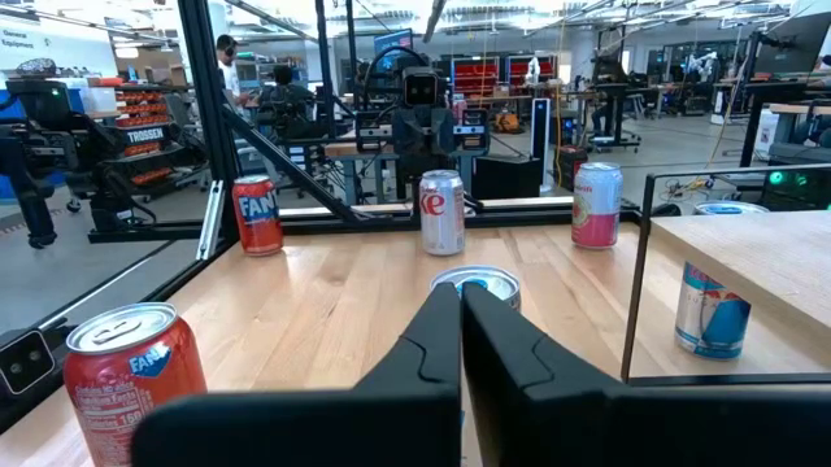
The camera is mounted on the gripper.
Operator: Suppose a sheet of paper hides the photo's right half. Would most of the white-and-red can near (599, 180) be hidden?
(A) yes
(B) no
Robot: (A)
Operator: The white-and-red can near (599, 180) should sit in the middle of the final image. Adding canvas is not allowed, only trimming: which side, right or left?
(A) left
(B) right
Robot: (A)
